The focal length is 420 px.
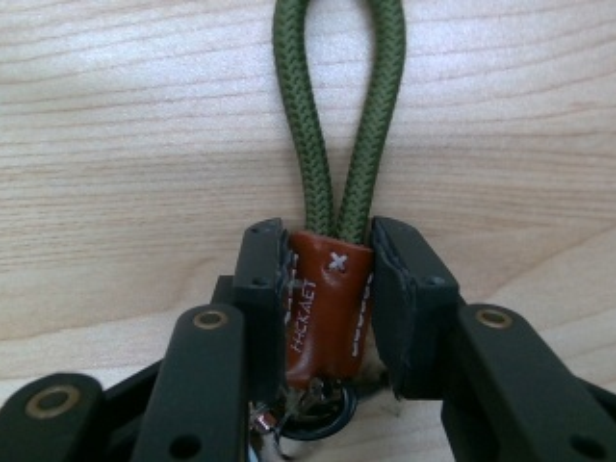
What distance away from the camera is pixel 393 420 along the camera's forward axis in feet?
0.392

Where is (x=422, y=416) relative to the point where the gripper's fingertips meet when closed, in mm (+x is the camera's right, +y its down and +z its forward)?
(28, 46, 7)

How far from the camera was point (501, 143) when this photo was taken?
10.7 cm

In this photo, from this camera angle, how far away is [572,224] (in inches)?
4.38

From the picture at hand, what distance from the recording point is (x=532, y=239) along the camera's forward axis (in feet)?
0.366

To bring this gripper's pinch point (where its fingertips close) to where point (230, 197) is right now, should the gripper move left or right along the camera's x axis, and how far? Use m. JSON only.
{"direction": "left", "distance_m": 0.025}

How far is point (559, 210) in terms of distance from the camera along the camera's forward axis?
110 mm

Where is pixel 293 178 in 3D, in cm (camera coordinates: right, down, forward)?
(-0.4, -1.3, 10.6)

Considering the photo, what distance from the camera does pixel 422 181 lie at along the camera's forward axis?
0.108m

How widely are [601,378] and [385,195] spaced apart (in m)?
0.081

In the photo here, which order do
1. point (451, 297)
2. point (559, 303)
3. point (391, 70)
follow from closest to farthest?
1. point (451, 297)
2. point (391, 70)
3. point (559, 303)

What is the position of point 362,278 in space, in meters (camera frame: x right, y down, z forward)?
(0.011, 0.010, 0.088)

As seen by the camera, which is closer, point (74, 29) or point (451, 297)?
point (451, 297)

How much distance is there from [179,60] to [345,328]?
7.4 cm

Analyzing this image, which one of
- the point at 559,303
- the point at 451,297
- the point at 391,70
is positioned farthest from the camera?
the point at 559,303

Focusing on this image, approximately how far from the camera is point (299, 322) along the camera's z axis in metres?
0.088

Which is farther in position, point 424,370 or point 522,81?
point 522,81

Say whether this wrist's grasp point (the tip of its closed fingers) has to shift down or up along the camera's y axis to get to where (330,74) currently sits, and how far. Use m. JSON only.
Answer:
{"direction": "up", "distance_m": 0.045}

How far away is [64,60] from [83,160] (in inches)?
0.96

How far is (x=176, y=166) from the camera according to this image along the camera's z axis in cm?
10.5

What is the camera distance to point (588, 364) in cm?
11.8

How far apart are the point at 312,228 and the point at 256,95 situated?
3.9 centimetres

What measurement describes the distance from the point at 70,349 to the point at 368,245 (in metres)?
0.087

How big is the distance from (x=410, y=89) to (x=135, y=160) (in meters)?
0.071

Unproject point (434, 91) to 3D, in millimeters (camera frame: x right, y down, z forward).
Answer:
(31, -34, 104)

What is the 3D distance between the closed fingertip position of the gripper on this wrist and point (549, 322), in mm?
64

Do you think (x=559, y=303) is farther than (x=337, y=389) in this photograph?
Yes
